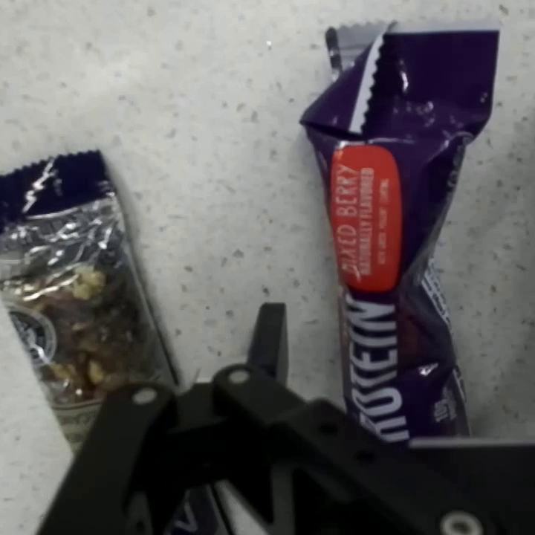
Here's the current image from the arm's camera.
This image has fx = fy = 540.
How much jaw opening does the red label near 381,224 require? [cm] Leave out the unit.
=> 1.8
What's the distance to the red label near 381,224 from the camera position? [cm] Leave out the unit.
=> 13.4
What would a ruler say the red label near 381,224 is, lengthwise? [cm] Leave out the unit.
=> 3.7
